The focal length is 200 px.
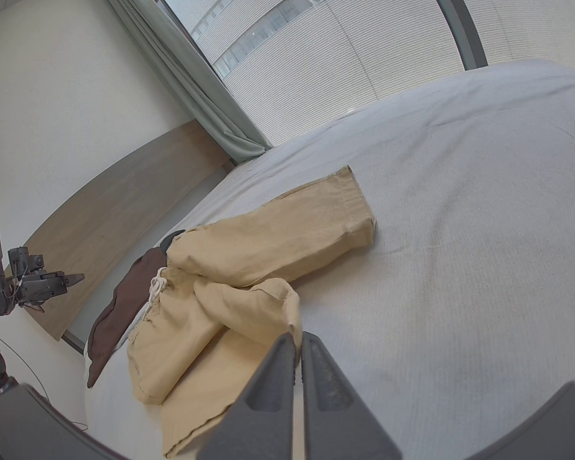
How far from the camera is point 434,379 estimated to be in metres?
0.076

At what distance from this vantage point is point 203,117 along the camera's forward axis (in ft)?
3.736

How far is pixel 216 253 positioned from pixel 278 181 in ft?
1.085

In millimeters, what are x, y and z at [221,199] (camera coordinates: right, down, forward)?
(-263, -121, 767)

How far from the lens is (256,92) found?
3.625 feet

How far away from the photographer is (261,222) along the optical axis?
0.345 meters

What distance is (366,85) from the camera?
0.892 metres

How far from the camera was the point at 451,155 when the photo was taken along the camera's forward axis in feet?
0.681

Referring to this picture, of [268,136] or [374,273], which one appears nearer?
[374,273]

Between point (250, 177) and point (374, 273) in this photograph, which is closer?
point (374, 273)

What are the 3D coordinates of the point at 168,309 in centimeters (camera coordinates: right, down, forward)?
(-20.3, 13.4, 29.5)

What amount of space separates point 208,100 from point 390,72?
1.085m

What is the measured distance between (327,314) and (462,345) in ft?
0.330

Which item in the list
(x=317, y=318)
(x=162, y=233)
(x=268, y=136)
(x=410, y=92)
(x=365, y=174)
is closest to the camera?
(x=317, y=318)

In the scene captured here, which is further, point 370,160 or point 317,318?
point 370,160

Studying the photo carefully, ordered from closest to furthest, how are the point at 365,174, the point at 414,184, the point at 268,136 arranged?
1. the point at 414,184
2. the point at 365,174
3. the point at 268,136

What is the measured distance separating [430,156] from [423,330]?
24.5cm

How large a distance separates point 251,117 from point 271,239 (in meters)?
1.226

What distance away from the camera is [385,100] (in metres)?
0.706

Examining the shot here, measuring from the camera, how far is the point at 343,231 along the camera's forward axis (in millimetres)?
172

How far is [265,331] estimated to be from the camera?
5.39 inches

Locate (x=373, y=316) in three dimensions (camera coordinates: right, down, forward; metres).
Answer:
(0.062, 0.063, 0.130)

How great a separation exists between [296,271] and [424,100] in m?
0.636
